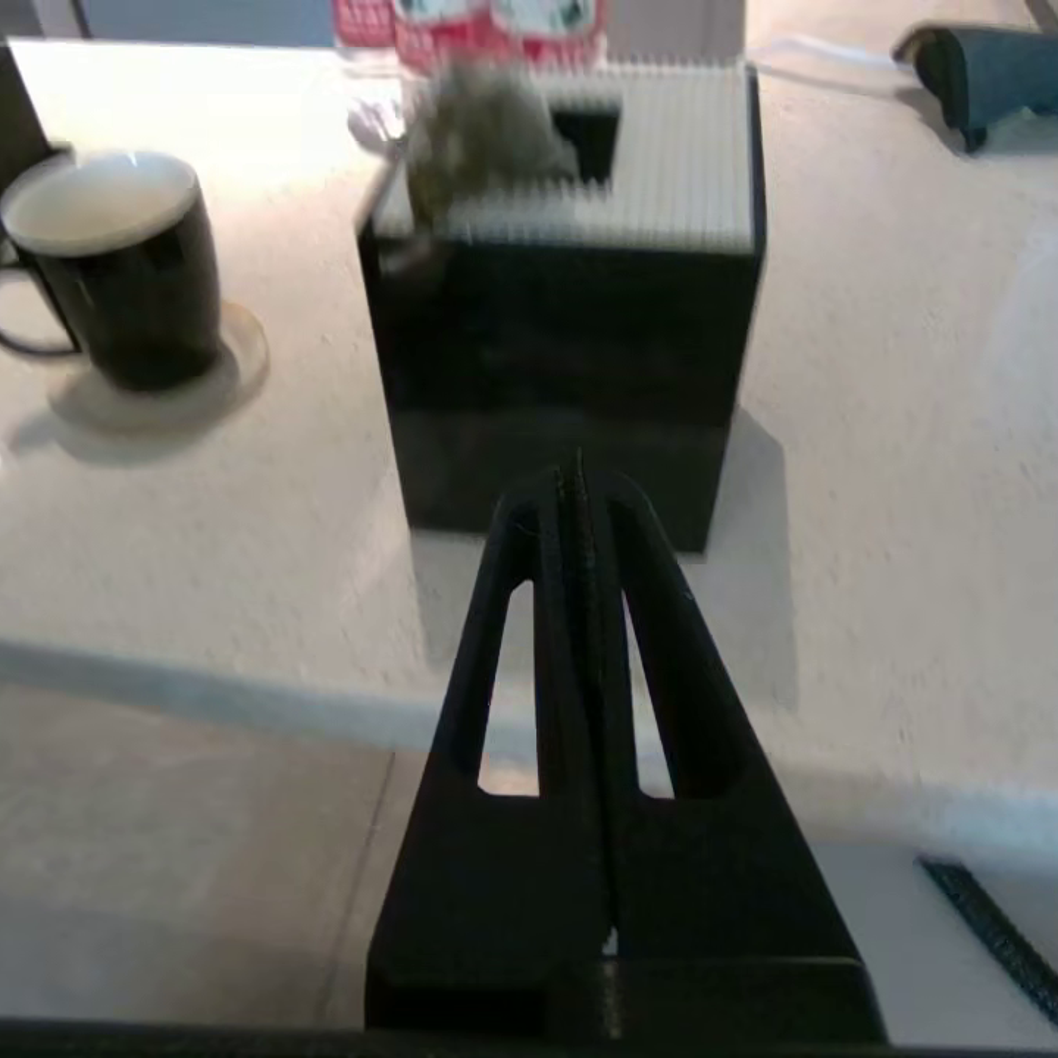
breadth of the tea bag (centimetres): 4.6
